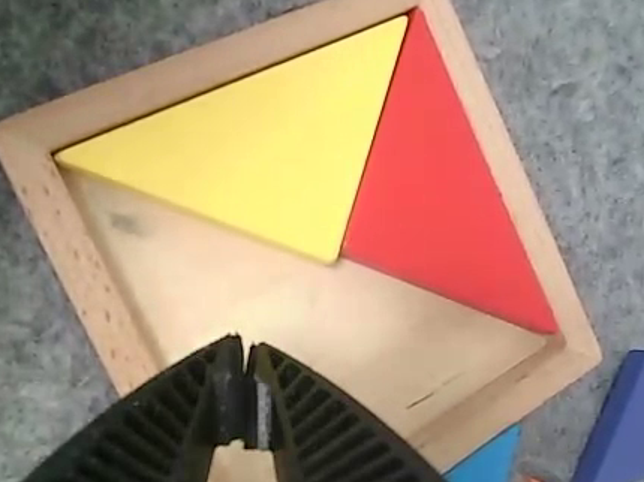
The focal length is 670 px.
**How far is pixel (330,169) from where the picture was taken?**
16.7cm.

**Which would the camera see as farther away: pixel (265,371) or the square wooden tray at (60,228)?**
The square wooden tray at (60,228).

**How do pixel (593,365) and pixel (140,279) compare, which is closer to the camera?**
Pixel (140,279).

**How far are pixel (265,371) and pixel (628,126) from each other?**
15.4cm.

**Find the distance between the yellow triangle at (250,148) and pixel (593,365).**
11.6cm.

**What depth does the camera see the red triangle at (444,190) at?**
18.0cm.

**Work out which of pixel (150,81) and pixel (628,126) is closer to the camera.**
Pixel (150,81).

